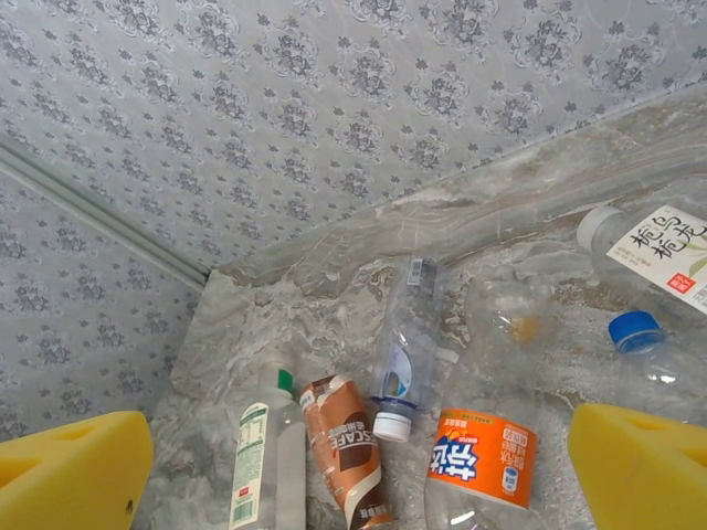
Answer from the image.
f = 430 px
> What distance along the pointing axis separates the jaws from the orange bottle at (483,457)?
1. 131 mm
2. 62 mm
1
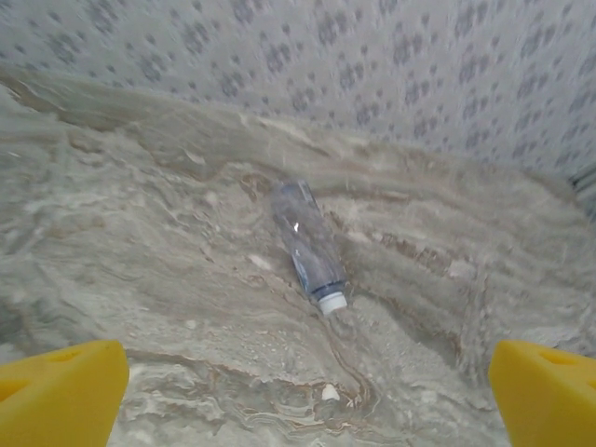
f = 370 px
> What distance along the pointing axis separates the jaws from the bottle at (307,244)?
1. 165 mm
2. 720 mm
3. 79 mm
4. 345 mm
4
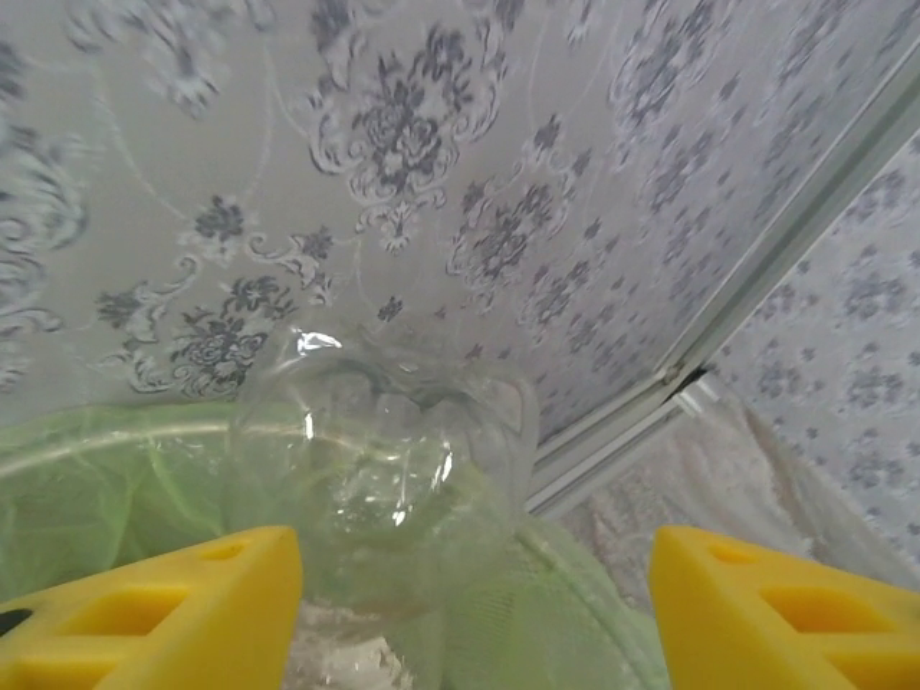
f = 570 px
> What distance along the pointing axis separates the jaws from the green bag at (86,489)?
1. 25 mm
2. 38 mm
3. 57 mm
3
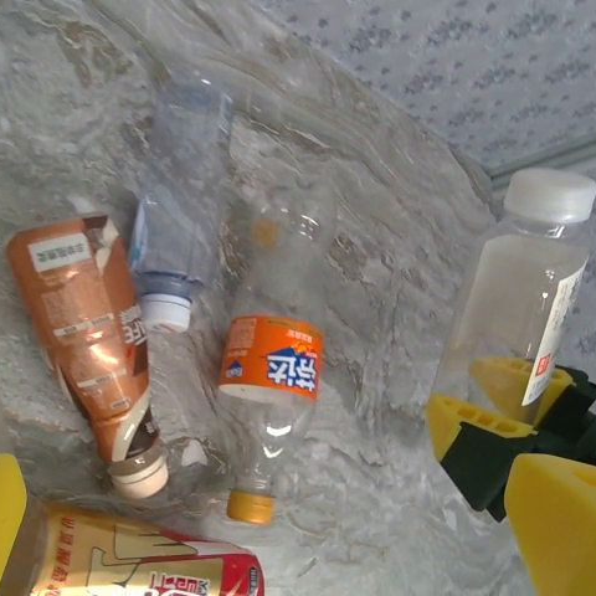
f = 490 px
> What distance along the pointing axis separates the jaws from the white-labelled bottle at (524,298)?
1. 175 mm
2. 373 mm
1
